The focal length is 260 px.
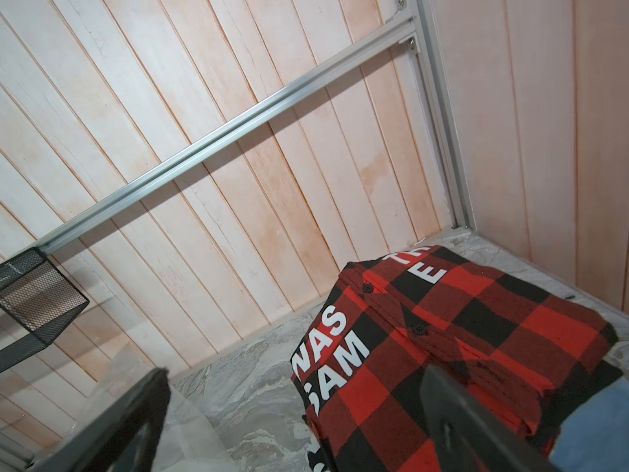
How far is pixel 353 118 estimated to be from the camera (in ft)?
1.583

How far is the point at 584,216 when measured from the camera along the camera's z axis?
34.7cm

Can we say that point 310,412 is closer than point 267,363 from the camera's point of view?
Yes

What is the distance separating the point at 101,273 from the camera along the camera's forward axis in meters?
0.511

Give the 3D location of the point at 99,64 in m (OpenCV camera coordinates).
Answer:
(-0.345, -0.256, 0.398)

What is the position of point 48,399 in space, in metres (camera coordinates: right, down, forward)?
(-0.625, 0.359, 0.584)

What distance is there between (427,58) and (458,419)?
49.9 centimetres

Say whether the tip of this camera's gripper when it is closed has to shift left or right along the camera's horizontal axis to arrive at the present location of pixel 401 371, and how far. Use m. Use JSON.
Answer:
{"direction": "right", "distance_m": 0.089}

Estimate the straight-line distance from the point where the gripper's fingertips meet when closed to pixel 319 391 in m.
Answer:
0.231

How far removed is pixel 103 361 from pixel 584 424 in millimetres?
814

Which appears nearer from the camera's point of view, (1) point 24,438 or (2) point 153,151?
(2) point 153,151

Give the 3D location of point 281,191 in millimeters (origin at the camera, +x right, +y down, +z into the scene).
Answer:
(-67, -81, 514)

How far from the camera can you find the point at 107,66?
40.1 cm

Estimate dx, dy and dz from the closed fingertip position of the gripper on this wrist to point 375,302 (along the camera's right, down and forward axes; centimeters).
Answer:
(7.6, 2.3, 21.9)

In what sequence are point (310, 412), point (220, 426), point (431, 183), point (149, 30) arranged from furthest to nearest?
point (431, 183)
point (220, 426)
point (149, 30)
point (310, 412)

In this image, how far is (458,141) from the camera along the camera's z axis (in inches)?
18.90

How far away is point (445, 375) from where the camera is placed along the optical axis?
89mm

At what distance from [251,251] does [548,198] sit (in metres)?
0.491

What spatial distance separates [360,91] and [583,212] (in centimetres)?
35.1

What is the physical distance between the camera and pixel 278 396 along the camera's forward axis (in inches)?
18.08

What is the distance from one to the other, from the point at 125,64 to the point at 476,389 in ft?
1.985

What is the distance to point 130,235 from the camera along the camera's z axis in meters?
0.496

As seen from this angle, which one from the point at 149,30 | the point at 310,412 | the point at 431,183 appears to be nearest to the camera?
the point at 310,412

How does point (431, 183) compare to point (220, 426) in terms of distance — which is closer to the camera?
point (220, 426)

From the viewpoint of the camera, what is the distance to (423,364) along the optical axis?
10.19 inches

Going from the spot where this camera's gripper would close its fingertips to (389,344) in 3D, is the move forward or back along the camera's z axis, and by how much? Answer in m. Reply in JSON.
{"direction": "forward", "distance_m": 0.186}

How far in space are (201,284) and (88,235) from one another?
0.228m
